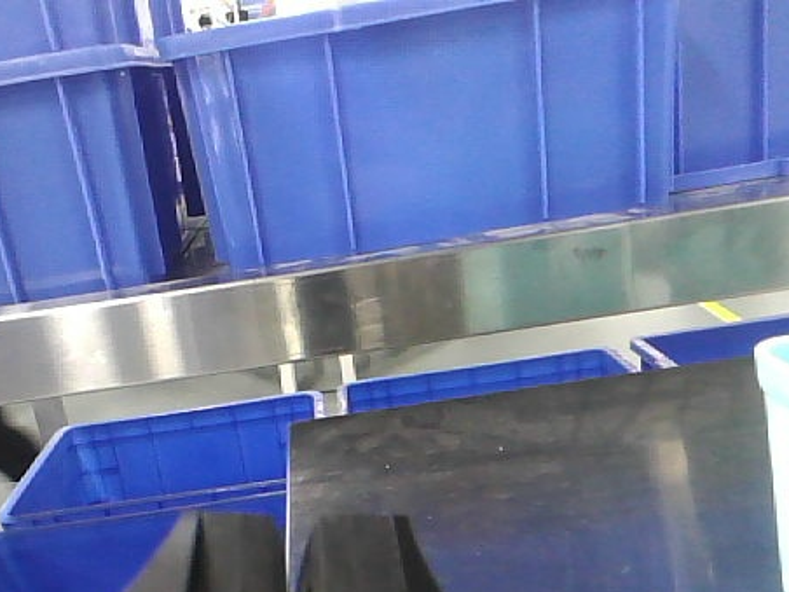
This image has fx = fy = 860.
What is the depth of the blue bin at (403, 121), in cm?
57.0
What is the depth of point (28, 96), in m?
0.574
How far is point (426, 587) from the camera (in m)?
0.099
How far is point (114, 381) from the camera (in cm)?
59.0
